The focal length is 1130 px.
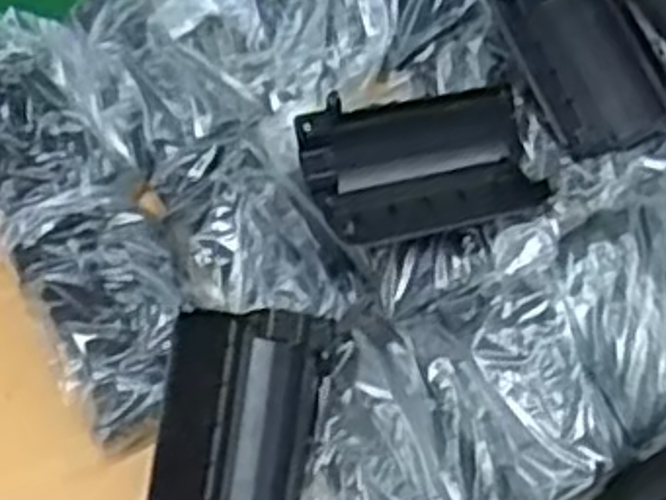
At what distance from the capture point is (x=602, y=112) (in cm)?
37.1

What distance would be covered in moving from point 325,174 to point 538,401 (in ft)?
0.311

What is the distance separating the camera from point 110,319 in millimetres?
345

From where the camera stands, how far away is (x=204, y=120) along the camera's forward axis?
0.371 m

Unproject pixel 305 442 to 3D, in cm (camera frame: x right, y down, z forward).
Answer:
(-0.8, 5.7, 33.6)

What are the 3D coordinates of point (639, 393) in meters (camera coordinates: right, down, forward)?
(0.093, 0.043, 0.332)

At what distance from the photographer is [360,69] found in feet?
1.261

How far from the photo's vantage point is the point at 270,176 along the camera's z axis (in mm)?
362

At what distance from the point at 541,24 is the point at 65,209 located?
0.171 metres

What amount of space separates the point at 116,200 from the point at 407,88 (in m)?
0.104

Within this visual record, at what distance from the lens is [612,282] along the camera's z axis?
0.338 meters

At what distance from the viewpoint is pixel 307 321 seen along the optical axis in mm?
338

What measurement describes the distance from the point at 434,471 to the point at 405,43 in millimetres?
152

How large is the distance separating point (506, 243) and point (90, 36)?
0.156 m

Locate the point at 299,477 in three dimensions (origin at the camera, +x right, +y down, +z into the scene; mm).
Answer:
(-9, 68, 334)

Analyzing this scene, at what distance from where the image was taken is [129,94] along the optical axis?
376 millimetres

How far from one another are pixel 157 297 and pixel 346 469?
0.255 feet

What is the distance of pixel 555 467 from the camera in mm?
326
